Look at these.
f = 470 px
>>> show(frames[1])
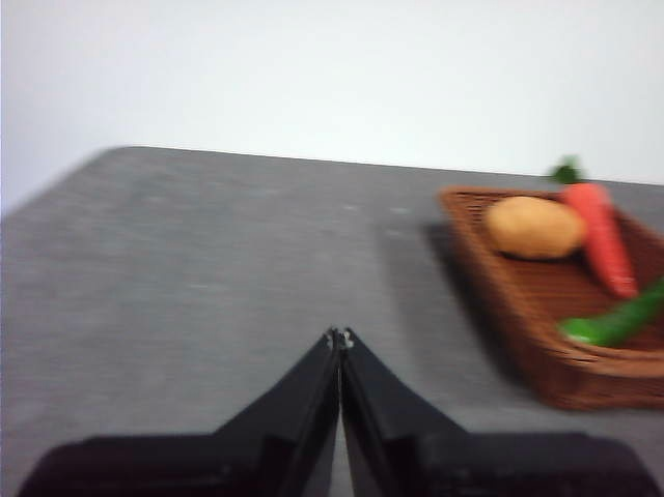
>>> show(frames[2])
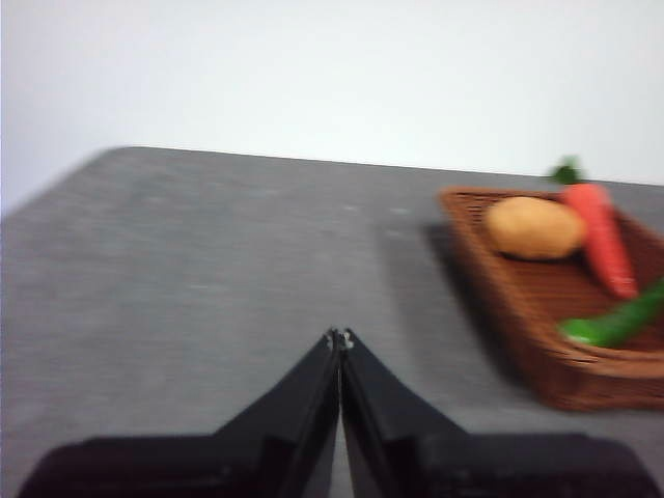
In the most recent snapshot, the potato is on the right.
